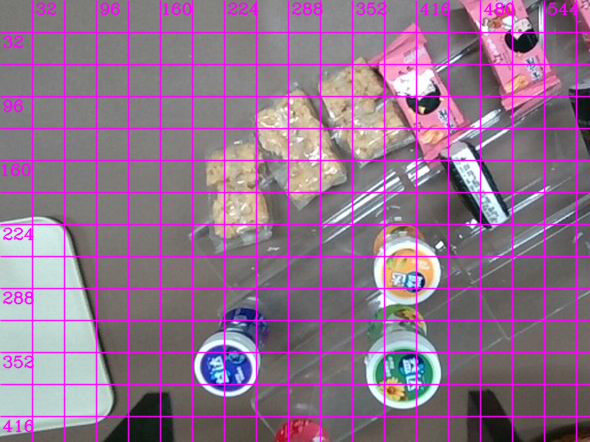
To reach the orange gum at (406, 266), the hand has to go right.
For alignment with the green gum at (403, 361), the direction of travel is right.
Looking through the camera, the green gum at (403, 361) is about 0.369 meters away.
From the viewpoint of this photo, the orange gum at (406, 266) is 0.418 meters away.
